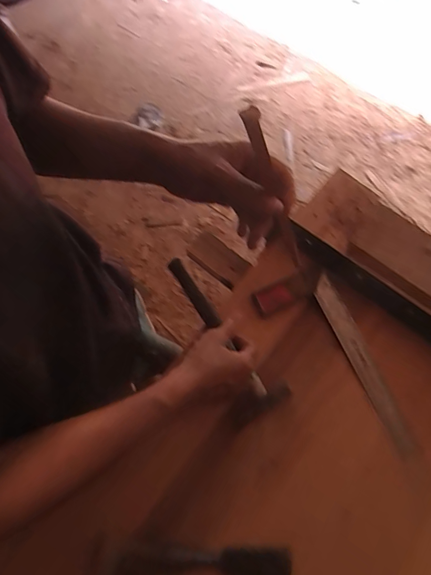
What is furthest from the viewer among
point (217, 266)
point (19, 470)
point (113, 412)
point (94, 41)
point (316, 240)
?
point (94, 41)

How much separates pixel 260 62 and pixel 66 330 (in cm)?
178.2

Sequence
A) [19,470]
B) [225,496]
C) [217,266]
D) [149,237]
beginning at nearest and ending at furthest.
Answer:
1. [19,470]
2. [225,496]
3. [217,266]
4. [149,237]

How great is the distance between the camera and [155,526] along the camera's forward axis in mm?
460

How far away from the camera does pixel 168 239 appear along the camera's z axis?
4.871 feet

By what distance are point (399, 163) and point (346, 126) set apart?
0.290 m

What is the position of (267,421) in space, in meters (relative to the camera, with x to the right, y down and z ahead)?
(0.073, 0.187, 0.514)

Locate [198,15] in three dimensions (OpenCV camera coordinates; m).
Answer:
(-0.079, -1.302, 1.766)

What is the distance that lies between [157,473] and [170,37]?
6.089 feet

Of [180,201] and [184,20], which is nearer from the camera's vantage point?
[180,201]

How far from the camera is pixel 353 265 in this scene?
0.572 metres

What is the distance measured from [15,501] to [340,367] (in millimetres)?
434

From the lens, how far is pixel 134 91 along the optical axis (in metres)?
1.659

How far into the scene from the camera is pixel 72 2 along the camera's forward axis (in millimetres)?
1678

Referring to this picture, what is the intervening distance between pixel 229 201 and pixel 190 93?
1559 millimetres

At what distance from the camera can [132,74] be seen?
170.0 centimetres

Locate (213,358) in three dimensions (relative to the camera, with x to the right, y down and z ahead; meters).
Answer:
(-0.002, 0.089, 0.462)

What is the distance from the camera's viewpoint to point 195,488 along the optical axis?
486 mm

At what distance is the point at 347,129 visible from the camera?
5.460 ft

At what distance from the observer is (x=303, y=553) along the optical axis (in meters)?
0.457

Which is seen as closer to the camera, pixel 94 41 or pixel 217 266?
pixel 217 266

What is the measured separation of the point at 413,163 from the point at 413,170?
0.034m

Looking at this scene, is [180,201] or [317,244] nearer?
[317,244]
